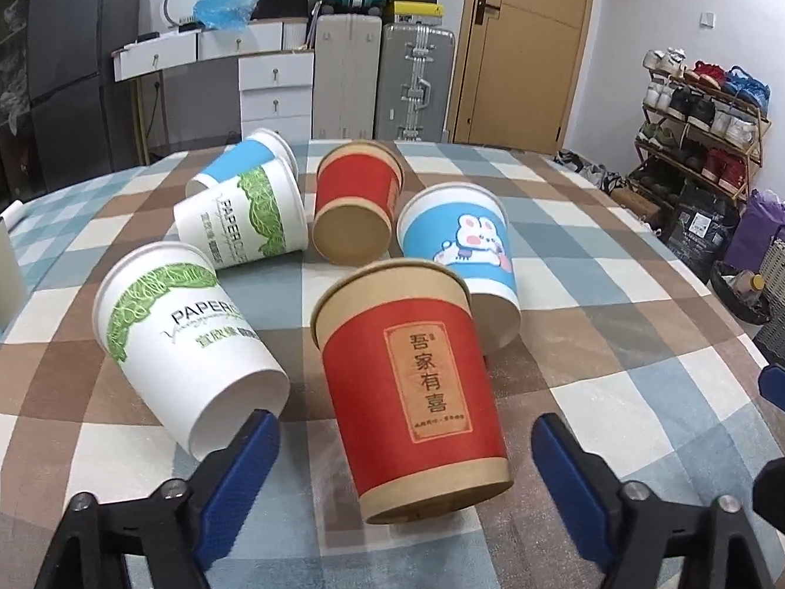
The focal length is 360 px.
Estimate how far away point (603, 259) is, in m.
0.340
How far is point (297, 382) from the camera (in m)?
0.192
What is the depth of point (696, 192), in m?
1.311
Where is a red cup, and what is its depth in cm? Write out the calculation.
Pixel: (396, 337)
Edge pixels: (334, 409), (485, 367)
Size in pixels = √((485 − 334)² + (409 − 367)²) = 157 px
Physical size ≈ 6.0 cm
Distance from the camera = focal length × physical size / size in pixels = 360 × 6.0 / 157 = 13.8 cm
